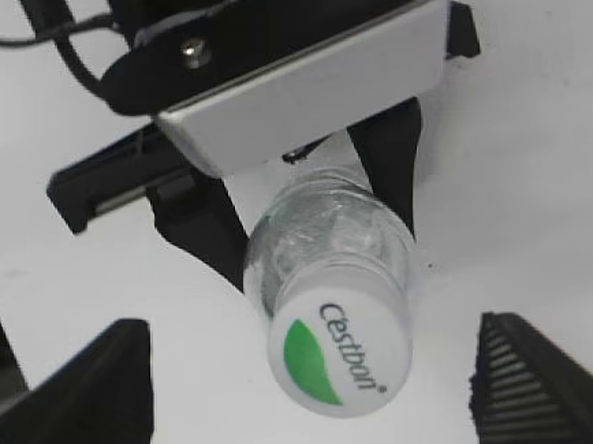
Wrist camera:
The along-axis distance from the fingertips to the cap at pixel (342, 355) works out to 1.6cm.
